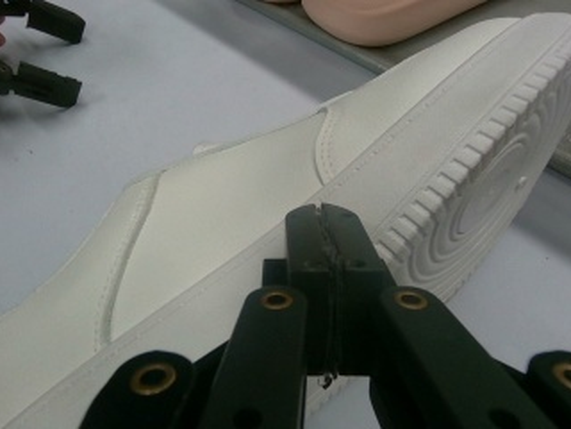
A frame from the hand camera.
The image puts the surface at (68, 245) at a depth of 9.2 inches.
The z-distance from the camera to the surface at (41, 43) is 13.7 inches.
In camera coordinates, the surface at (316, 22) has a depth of 11.3 inches.
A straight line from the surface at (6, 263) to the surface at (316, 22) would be 10.4 inches long.
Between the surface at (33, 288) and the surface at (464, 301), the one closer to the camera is the surface at (464, 301).
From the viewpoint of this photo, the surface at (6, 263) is 9.1 inches away.
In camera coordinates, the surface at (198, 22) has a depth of 13.2 inches.
